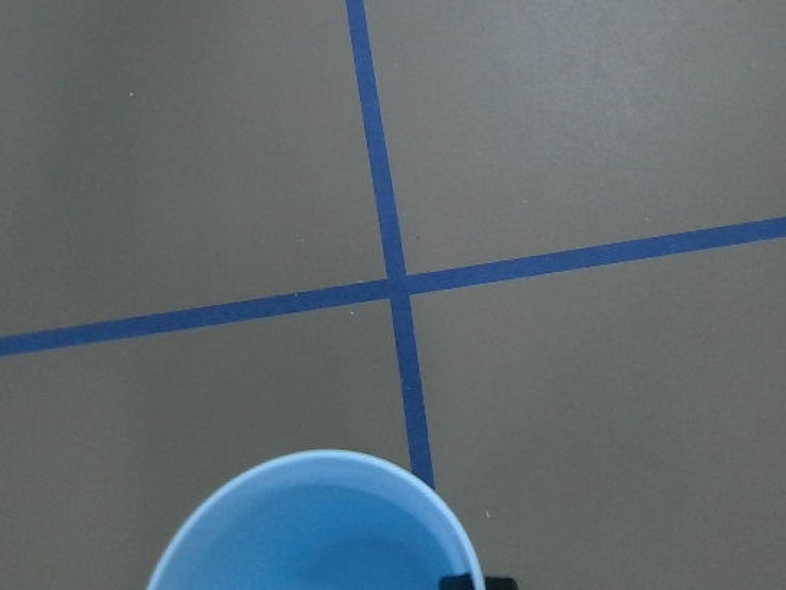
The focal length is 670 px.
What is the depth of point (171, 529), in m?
0.314
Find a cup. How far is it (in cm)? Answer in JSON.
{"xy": [321, 525], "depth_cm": 21.8}
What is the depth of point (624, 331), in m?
0.324
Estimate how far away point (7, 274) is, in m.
0.350
